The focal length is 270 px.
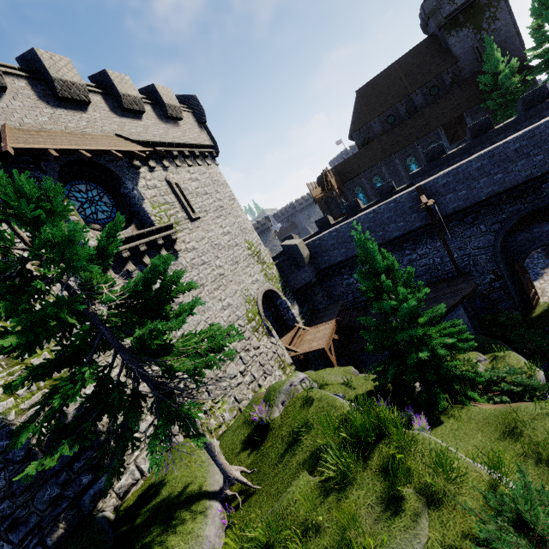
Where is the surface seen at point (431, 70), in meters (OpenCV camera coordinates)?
(21.20, -27.44, 36.97)

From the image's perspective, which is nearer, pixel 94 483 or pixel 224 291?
pixel 94 483

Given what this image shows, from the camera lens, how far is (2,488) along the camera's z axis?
19.9 ft

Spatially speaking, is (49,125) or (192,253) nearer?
(49,125)

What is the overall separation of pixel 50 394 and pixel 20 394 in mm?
2650

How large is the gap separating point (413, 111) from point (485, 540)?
47.6m

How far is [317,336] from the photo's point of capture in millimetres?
17516

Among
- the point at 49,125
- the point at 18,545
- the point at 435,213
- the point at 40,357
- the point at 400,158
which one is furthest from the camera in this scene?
the point at 400,158

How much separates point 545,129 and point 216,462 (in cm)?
2202

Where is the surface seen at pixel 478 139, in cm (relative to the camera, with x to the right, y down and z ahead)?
(1401, -929, 1888)

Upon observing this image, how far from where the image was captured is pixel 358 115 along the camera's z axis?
42.4 meters

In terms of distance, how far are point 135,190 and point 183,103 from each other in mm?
9534

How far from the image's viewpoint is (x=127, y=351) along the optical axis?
634cm

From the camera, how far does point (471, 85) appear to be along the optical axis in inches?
1359

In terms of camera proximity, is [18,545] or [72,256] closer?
[72,256]

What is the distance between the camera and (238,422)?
9.38 meters

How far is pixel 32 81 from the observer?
10320 millimetres

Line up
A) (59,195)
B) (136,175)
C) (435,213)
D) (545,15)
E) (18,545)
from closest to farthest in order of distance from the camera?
(59,195) < (18,545) < (136,175) < (435,213) < (545,15)

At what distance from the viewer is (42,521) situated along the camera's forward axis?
246 inches

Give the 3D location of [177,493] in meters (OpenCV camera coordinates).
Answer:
(-2.47, 5.57, 6.97)

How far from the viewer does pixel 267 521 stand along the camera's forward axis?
18.7 feet

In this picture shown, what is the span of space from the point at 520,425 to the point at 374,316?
11.2 m

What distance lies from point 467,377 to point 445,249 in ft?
37.2
